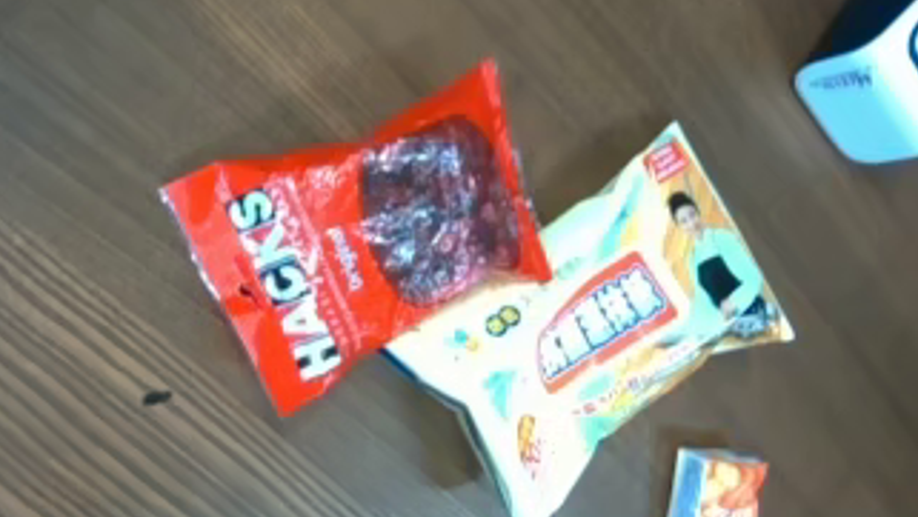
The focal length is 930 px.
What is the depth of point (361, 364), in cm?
45.5
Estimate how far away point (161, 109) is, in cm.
40.1
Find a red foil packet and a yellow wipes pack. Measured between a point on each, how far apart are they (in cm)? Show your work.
Red foil packet: at (353, 232), depth ≈ 41.0 cm
Yellow wipes pack: at (550, 358), depth ≈ 47.0 cm
Difference in the image plane ≈ 11.5 cm
Depth difference = 47.0 - 41.0 = 6.0 cm
Straight-line distance = √(difference in the image plane² + depth difference²) = √(11.5² + 6.0²) = 13.0 cm
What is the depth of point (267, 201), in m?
0.40
